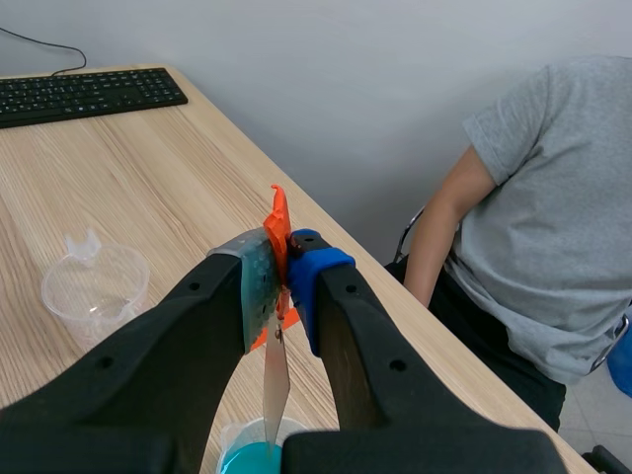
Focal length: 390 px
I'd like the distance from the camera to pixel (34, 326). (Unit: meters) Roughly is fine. around 0.41 m
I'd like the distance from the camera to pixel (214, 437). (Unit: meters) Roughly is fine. around 0.39 m
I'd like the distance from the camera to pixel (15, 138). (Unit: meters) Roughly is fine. around 0.58 m
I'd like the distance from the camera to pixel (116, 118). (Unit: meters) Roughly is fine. around 0.68 m
